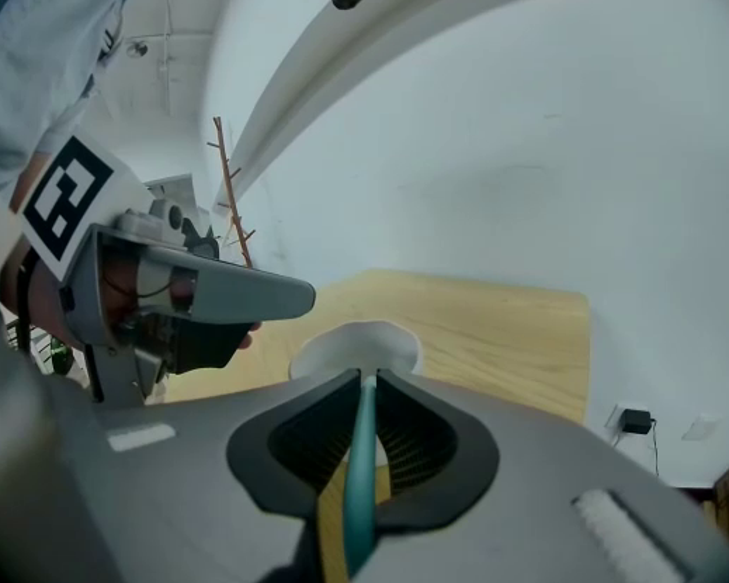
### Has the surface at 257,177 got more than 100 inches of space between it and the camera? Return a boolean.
false

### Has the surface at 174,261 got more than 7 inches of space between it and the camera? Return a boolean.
false

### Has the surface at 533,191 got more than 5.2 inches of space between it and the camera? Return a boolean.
true

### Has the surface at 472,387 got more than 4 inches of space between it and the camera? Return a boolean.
true

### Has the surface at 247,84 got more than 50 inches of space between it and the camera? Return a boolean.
false

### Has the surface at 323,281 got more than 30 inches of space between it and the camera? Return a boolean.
true

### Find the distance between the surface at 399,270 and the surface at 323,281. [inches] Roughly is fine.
20 inches

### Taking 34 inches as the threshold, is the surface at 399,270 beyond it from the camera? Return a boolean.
false

